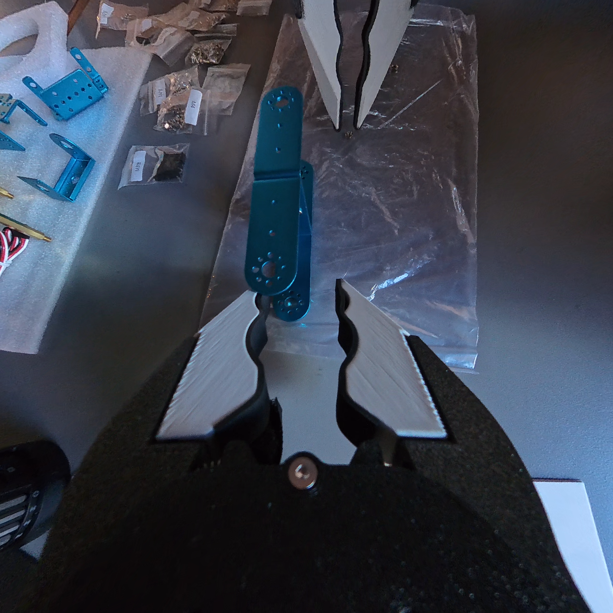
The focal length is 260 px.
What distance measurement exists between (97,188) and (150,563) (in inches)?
10.96

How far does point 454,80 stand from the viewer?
20.3 centimetres

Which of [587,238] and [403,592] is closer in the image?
[403,592]

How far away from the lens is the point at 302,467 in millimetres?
55

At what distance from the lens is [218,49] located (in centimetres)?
24.6

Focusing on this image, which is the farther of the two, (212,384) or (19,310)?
(19,310)

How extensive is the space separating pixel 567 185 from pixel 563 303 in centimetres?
8.2

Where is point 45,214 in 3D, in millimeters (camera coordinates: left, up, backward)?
(222, 79, -219)

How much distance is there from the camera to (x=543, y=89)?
0.626 ft

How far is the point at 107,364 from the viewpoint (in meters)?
0.179

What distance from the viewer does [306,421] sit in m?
0.153

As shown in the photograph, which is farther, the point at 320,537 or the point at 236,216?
the point at 236,216

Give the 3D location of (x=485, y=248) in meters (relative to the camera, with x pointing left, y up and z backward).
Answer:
(-0.115, 0.037, -0.166)

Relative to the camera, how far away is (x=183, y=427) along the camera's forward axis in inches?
2.51

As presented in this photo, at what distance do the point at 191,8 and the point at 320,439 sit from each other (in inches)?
16.92

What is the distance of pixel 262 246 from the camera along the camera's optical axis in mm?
123

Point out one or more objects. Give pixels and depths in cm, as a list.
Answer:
- foam sheet [109, 109]: 24.3 cm
- blue bracket [278, 225]: 12.4 cm

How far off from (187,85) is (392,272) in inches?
10.24
